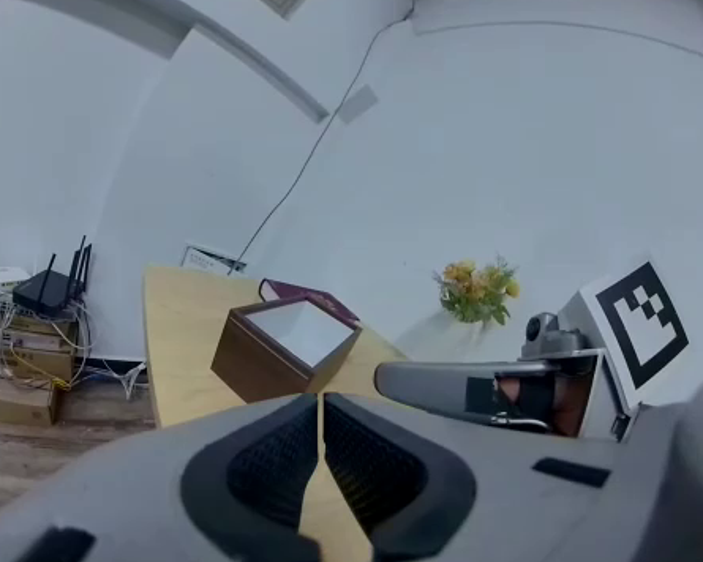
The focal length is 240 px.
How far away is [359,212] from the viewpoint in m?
0.885

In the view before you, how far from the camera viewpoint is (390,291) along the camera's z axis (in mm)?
755

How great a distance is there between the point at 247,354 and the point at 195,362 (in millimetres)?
96

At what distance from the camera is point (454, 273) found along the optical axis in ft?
1.571

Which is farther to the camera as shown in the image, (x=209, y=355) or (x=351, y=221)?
(x=351, y=221)

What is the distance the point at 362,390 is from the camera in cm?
41.7

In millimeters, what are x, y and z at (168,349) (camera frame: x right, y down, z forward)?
(-244, 96, 259)

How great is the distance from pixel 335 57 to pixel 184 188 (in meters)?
0.872

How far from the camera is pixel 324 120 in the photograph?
0.998 metres

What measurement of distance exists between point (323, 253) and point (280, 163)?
17.82 inches

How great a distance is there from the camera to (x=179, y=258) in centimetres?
82.6

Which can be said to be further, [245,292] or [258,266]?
[258,266]

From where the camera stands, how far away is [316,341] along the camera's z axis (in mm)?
433

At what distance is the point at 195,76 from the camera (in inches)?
22.17

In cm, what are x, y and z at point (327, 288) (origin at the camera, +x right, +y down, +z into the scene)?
(-9.0, 2.8, 91.0)

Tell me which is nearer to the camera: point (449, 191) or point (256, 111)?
point (449, 191)

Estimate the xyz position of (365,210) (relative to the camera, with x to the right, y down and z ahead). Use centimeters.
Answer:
(5.6, -26.0, 86.7)

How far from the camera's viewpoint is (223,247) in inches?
37.24

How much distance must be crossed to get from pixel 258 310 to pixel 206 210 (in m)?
0.761

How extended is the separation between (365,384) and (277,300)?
0.791 ft

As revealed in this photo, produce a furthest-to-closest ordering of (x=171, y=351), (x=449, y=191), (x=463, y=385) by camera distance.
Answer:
(x=449, y=191) → (x=171, y=351) → (x=463, y=385)

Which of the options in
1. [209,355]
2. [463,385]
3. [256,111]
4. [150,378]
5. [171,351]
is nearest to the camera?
[463,385]

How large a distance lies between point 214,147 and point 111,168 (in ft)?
1.257
